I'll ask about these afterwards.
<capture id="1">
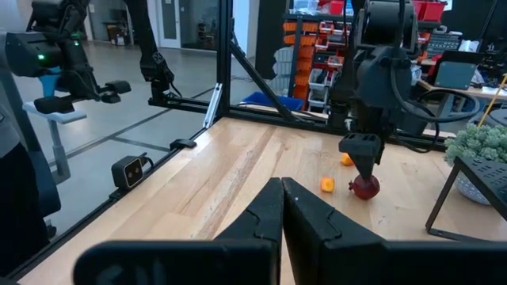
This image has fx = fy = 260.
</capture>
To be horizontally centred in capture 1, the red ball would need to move left.
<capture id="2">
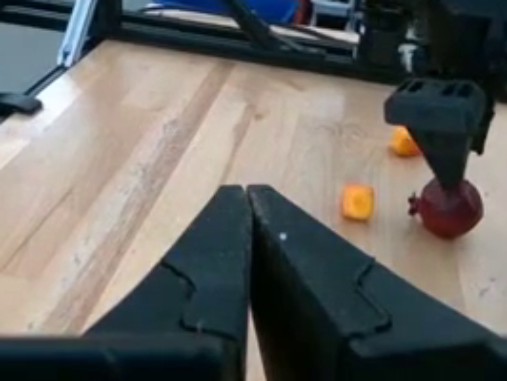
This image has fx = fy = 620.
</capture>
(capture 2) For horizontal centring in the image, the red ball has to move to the left.
